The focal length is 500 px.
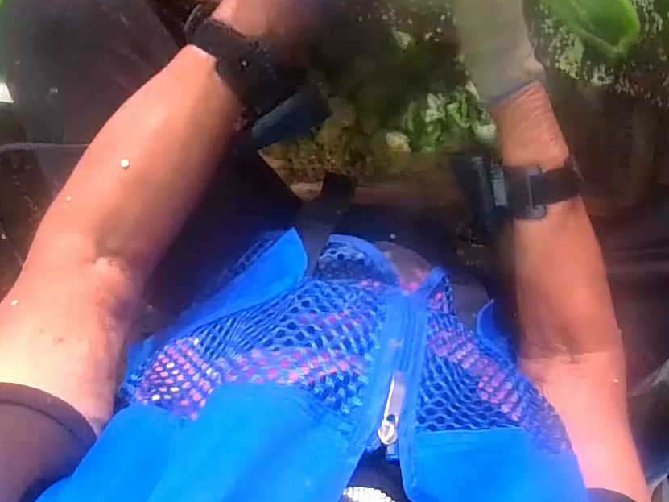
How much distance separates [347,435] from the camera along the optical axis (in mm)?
201

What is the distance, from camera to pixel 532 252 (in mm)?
321

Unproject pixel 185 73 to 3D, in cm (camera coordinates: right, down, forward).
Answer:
(-8.6, -10.5, 27.1)

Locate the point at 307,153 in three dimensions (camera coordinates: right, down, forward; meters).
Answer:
(-0.034, -0.130, 0.653)

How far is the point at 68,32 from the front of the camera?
0.839 ft

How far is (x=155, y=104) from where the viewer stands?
26.9 centimetres

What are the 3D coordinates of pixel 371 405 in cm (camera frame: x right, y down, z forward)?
(1.8, 6.9, 21.4)

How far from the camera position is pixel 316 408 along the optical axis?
198 millimetres

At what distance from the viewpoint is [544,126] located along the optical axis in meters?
0.30

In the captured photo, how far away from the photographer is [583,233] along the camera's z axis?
0.988 feet

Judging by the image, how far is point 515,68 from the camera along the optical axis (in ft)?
0.97

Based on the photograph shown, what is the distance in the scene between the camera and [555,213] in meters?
0.30
